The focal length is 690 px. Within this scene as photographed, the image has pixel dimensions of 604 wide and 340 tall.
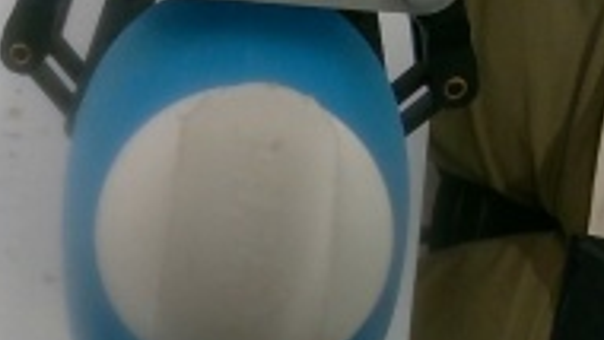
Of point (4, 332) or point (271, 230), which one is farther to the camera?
point (4, 332)

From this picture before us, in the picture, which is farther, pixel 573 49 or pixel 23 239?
pixel 573 49

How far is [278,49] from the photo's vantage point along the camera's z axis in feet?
0.263

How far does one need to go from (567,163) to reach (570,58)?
0.061 m

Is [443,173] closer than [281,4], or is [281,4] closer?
[281,4]

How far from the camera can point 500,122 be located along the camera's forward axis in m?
0.454

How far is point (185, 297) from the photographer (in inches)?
2.55

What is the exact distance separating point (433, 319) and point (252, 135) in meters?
0.416

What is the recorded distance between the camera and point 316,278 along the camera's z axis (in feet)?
0.218

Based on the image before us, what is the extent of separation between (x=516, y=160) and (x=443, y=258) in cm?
8.2

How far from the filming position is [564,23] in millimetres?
429

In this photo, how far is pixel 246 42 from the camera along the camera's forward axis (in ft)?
0.260

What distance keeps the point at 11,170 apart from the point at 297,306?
0.260 m

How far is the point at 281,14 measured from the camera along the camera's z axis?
87mm

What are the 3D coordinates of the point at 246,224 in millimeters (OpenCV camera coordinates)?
(-5, 5, 64)

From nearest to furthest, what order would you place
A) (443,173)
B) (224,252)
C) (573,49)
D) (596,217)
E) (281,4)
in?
1. (224,252)
2. (281,4)
3. (596,217)
4. (573,49)
5. (443,173)

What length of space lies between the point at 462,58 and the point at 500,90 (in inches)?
11.20

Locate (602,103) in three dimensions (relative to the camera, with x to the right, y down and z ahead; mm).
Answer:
(161, -35, 417)

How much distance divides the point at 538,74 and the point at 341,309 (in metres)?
0.396

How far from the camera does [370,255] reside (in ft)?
0.227

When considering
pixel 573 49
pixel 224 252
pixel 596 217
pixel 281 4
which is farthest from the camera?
pixel 573 49

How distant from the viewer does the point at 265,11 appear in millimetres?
87

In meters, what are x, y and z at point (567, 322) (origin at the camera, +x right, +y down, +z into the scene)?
(0.039, 0.023, 0.111)
